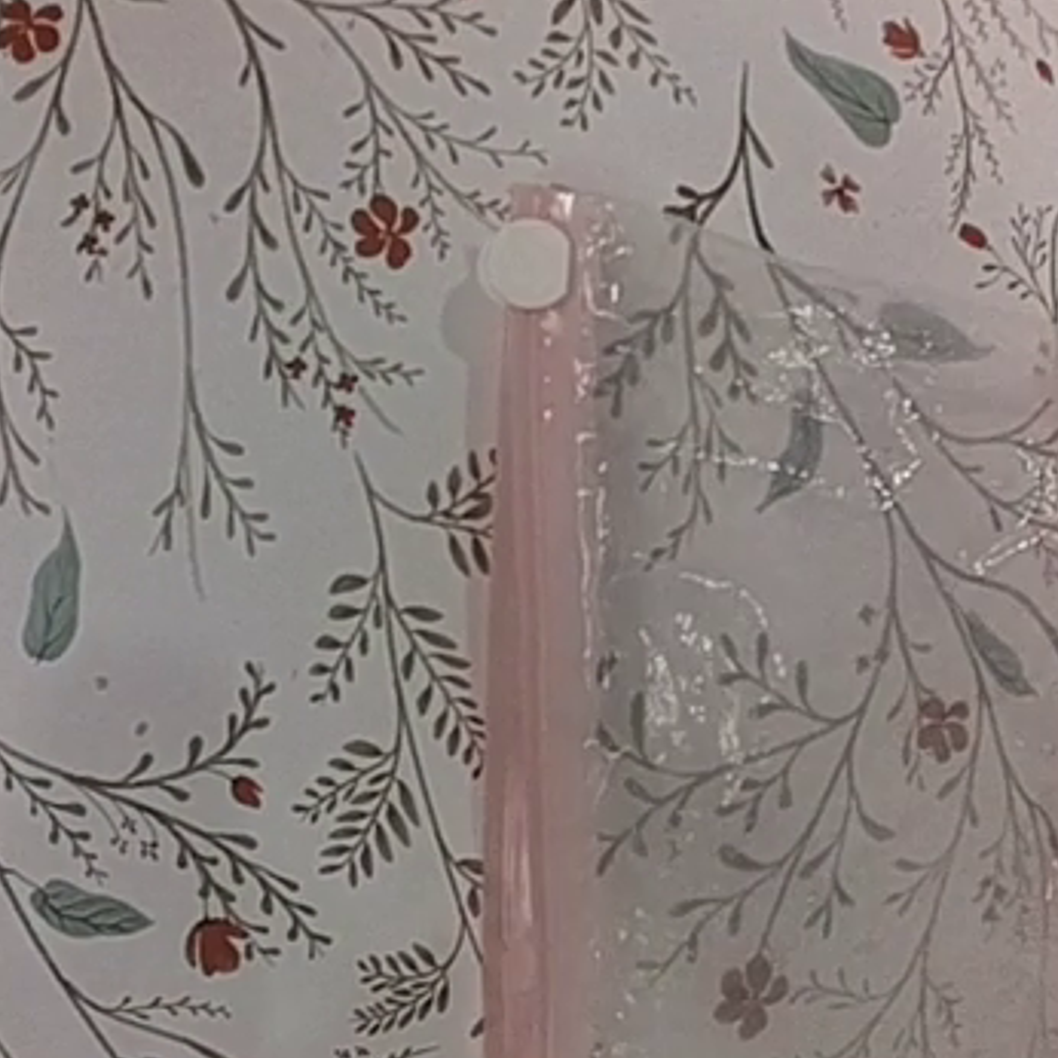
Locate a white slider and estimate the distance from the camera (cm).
(530, 264), 19 cm
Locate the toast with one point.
Not found
